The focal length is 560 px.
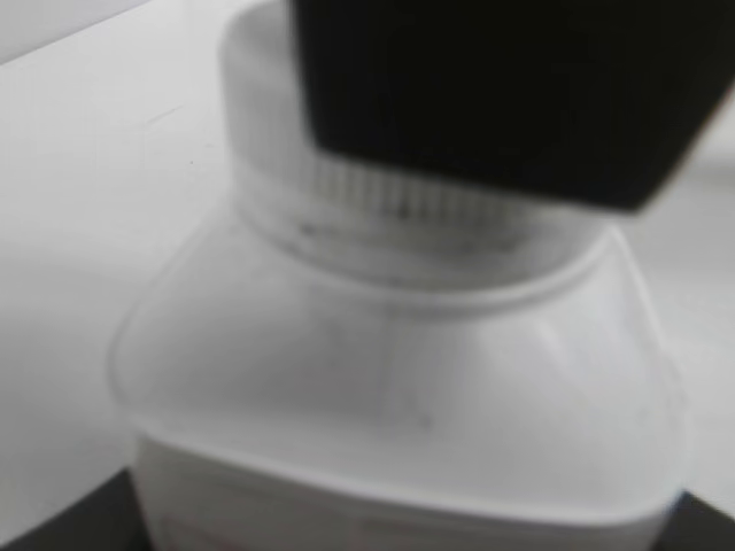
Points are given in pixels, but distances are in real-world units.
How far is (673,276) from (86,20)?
50.6cm

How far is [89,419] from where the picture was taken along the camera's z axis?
163mm

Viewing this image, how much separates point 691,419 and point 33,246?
0.803 ft

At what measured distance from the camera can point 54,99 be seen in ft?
1.171

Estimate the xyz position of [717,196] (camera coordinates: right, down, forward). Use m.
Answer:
(0.171, -0.029, 0.279)

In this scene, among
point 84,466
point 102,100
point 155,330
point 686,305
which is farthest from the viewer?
point 102,100

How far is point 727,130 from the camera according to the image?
347 mm

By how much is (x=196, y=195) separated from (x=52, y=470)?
0.145 meters

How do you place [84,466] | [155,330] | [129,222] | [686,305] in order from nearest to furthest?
[84,466], [155,330], [686,305], [129,222]

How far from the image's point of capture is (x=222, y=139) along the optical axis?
1.042ft

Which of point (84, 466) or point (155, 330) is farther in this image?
point (155, 330)

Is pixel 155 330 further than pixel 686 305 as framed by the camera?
No

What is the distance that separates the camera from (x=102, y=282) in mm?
213

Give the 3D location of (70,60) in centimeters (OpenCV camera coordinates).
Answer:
(-21.8, -14.4, 41.9)

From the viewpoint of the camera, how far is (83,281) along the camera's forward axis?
0.698 ft

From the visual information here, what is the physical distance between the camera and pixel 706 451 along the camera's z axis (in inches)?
6.31

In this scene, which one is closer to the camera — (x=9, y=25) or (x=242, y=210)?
(x=242, y=210)

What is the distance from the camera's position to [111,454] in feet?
0.507

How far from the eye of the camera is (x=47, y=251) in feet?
0.746

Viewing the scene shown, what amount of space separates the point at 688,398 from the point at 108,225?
0.228 metres

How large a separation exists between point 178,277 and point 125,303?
2.0cm

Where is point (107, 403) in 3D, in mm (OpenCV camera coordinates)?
(-77, 43, 168)

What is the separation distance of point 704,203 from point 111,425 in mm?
270
